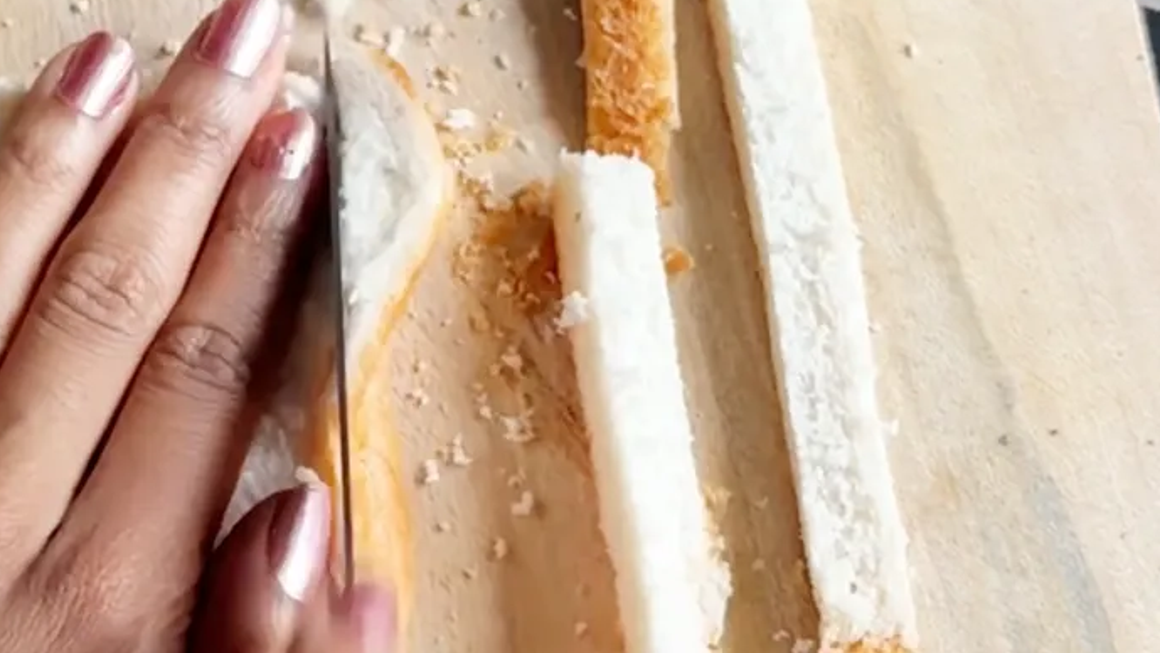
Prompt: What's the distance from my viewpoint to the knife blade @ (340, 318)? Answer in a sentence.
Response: From the lens, the knife blade @ (340, 318) is about 43.4 cm away.

